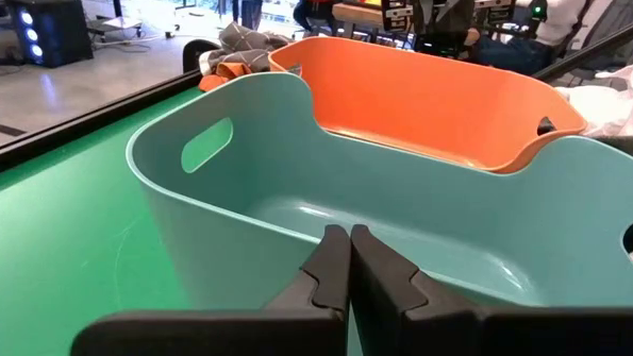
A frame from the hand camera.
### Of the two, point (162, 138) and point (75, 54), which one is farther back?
point (75, 54)

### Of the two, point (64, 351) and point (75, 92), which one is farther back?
point (75, 92)

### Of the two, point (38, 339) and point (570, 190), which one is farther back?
point (570, 190)

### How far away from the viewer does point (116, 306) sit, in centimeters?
21.9cm

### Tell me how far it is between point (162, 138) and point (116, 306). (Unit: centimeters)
11.9cm

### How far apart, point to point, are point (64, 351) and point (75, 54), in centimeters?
399.5cm

